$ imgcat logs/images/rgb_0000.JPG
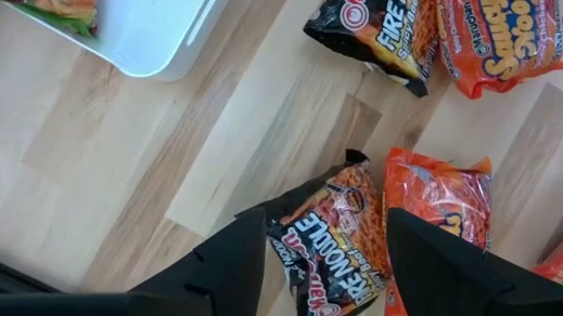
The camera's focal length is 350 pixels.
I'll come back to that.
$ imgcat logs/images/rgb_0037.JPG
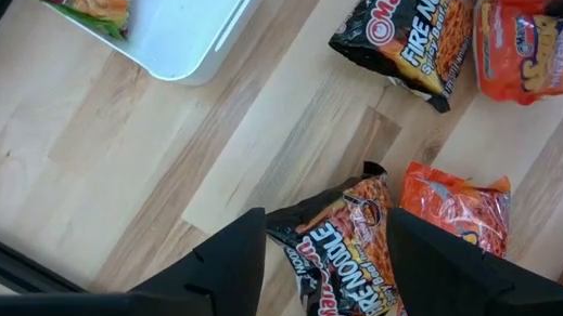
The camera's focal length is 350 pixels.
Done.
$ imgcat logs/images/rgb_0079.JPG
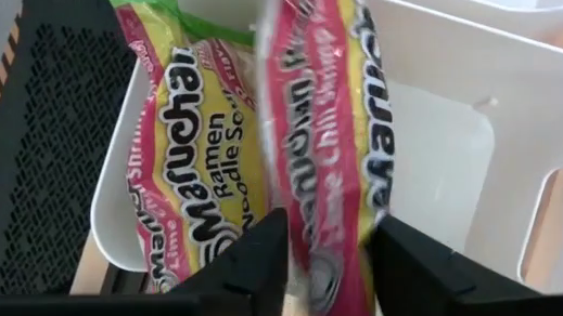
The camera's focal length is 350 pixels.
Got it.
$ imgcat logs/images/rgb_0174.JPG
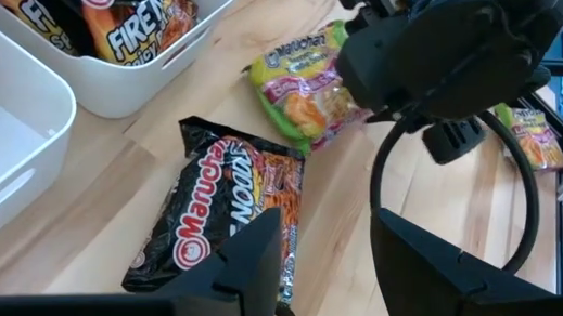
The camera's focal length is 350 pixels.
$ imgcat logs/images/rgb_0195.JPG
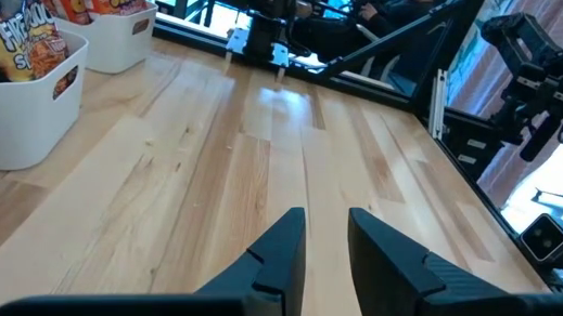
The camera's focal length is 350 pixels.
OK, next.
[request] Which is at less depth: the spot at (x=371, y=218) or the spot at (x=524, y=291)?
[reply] The spot at (x=371, y=218) is closest.
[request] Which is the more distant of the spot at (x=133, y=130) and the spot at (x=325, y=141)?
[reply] The spot at (x=325, y=141) lies farther out.
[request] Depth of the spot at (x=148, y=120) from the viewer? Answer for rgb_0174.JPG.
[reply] 29.1 cm.
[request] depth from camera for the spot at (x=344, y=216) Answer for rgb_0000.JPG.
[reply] About 28.9 cm from the camera.
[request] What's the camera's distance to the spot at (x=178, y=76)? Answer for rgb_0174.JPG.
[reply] I'd say 32.2 cm.
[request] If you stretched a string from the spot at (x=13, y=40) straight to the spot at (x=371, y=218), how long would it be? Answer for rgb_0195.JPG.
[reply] Estimated: 30.3 cm.
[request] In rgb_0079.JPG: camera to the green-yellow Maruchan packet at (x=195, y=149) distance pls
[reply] I'd say 13.4 cm.
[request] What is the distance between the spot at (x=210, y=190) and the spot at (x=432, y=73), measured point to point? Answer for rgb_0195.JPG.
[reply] The distance is about 59.8 cm.
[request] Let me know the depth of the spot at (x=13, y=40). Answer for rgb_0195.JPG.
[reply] Close to 26.8 cm.
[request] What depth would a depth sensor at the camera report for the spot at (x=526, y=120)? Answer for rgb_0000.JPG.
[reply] Somewhere near 34.4 cm.
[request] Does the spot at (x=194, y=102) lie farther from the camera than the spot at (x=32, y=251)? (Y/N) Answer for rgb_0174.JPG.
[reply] Y
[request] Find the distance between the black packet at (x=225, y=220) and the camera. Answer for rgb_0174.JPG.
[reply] 24.1 cm, roughly.
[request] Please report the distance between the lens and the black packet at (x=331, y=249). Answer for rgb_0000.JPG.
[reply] Somewhere near 28.4 cm.
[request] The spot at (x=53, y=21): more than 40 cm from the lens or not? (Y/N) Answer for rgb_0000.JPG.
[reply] N
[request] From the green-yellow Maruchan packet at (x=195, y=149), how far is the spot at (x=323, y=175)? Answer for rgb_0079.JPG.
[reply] It's about 6.1 cm.
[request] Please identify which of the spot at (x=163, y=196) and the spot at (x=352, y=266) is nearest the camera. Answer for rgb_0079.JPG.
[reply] The nearer one is the spot at (x=352, y=266).
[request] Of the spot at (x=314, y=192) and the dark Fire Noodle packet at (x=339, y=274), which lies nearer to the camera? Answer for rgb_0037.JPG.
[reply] The dark Fire Noodle packet at (x=339, y=274) is the nearer one.
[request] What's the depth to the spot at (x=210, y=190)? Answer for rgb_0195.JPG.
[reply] 34.5 cm, roughly.
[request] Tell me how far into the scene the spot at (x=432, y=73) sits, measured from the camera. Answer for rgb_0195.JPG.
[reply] The camera is 74.1 cm from the spot at (x=432, y=73).
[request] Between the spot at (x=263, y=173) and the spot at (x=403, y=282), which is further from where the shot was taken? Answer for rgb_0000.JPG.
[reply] The spot at (x=263, y=173) is more distant.
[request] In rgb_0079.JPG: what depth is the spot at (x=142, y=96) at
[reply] Around 13.9 cm.
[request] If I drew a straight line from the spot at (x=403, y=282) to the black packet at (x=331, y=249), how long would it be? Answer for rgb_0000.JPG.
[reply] Roughly 19.7 cm.
